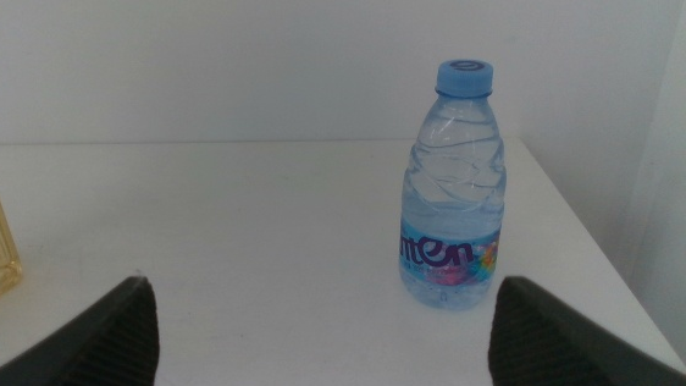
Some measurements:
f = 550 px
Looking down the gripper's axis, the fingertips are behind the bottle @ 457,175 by 8.3 in.
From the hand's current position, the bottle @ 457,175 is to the right.
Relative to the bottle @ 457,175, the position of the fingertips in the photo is lower.
